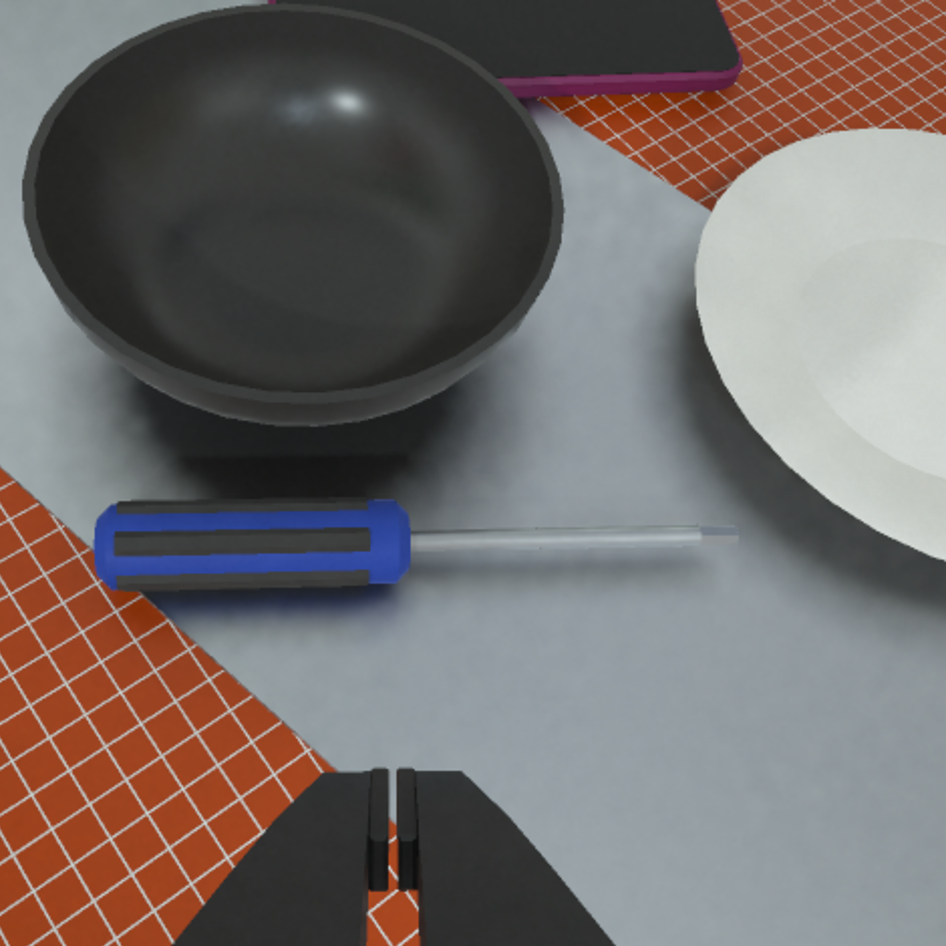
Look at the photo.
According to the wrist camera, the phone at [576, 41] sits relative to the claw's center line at 14.4 centimetres up.
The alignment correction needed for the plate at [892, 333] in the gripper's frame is 14.8 centimetres to the right and 4.7 centimetres up.
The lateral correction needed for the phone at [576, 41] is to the right.
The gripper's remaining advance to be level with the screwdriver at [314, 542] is 13.1 centimetres.
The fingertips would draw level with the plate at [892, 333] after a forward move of 20.7 centimetres.
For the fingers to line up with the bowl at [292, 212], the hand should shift 3.0 centimetres to the left.
